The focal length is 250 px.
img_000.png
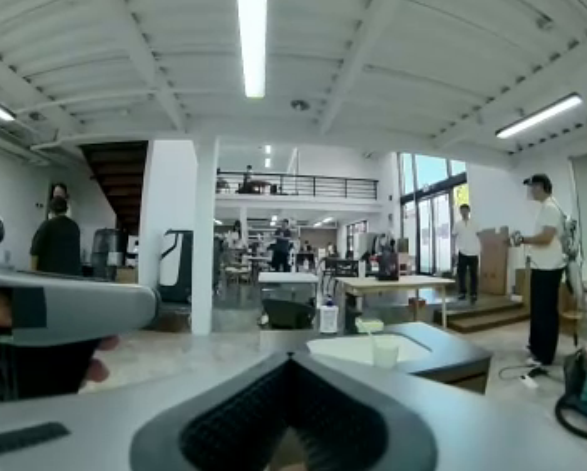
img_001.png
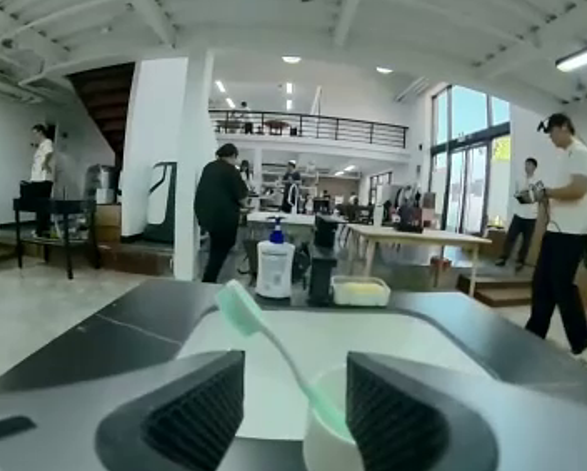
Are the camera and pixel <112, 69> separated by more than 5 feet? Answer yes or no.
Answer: yes
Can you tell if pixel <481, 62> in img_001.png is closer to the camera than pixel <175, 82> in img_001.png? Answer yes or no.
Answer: yes
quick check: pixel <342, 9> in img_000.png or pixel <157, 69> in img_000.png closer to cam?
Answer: pixel <342, 9> in img_000.png
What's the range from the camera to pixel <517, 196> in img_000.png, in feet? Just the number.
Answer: 11.2
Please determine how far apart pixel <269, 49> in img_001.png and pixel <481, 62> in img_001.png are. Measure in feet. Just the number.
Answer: 8.1
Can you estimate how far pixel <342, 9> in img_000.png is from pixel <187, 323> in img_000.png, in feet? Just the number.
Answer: 11.6
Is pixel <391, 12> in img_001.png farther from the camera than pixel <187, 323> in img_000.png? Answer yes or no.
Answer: no
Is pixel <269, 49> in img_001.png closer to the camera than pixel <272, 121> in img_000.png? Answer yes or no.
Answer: yes
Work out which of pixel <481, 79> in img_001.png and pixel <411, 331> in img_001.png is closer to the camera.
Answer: pixel <411, 331> in img_001.png
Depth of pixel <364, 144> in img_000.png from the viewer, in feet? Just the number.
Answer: 10.7
